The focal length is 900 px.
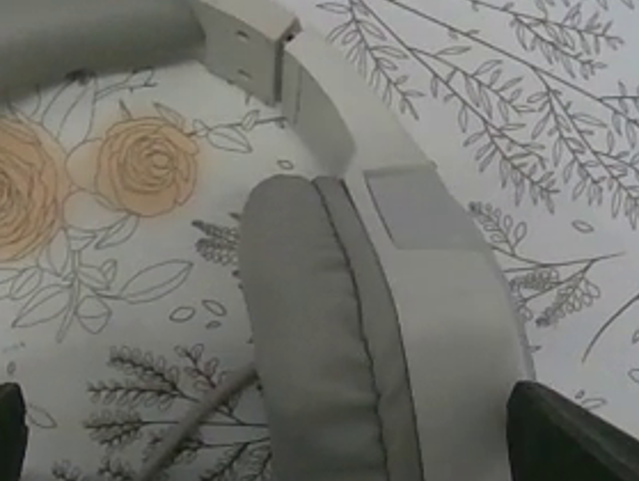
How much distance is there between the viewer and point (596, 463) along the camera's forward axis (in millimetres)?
108

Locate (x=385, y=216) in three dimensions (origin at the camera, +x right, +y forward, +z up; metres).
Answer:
(0.012, 0.170, 0.004)

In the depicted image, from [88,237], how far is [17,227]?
0.019 m

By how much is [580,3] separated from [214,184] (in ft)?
0.362

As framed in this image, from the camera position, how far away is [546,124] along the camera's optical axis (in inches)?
9.80

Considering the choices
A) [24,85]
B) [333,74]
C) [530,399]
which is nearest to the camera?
[530,399]

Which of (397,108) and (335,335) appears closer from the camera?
(335,335)

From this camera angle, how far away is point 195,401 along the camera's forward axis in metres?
0.240

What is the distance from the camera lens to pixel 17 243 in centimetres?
23.5

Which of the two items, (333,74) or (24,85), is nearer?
(333,74)

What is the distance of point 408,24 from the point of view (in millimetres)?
245

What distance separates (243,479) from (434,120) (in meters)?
0.110

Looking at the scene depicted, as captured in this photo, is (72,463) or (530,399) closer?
(530,399)

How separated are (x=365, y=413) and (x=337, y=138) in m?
0.077

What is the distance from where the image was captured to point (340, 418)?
15.2 cm

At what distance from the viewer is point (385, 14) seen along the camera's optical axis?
0.802ft

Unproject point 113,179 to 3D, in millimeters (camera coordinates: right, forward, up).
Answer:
(-55, 237, 16)

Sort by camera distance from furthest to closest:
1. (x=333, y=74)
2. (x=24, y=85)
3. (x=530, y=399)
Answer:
(x=24, y=85), (x=333, y=74), (x=530, y=399)

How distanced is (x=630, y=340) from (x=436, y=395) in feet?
0.390

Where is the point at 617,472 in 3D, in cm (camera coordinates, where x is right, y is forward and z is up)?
(3.4, 10.2, -2.6)

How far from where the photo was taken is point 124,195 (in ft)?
0.779

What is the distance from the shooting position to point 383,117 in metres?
0.198

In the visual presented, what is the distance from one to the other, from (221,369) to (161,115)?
7.0 cm
